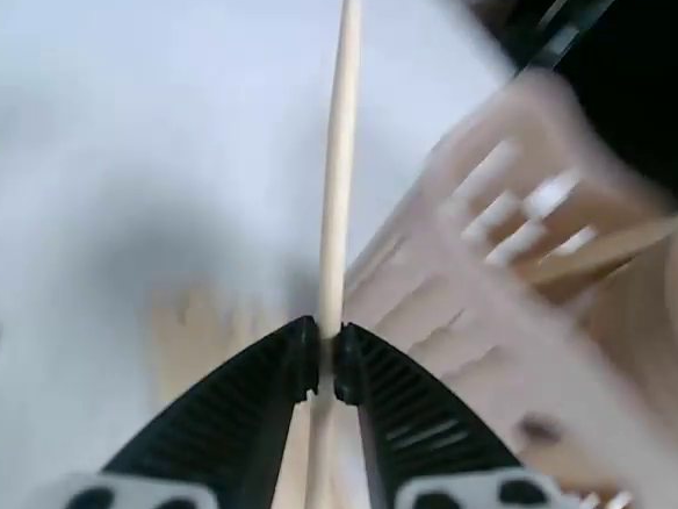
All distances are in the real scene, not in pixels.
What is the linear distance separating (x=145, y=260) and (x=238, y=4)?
209 millimetres

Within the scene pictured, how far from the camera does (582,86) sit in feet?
1.981

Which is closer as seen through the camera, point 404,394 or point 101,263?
point 404,394

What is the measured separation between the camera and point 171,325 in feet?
0.909

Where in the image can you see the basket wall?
[513,265]

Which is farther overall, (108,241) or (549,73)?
(549,73)

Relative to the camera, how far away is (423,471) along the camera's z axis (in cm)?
8.4

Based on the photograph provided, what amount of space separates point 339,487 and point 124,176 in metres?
0.208

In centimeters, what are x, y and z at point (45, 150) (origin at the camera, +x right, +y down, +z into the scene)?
(-16.3, -5.8, 29.6)

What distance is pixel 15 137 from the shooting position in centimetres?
29.3

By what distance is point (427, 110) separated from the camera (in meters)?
0.399

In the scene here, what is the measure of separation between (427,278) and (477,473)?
0.094 metres

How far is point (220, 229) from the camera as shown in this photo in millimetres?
308

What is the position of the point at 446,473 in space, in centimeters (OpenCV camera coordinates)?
(1.7, 3.5, 8.3)

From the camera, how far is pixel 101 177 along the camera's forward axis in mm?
300

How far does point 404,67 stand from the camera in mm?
410

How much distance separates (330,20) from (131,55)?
0.497 feet

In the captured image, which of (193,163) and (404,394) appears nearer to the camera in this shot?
(404,394)
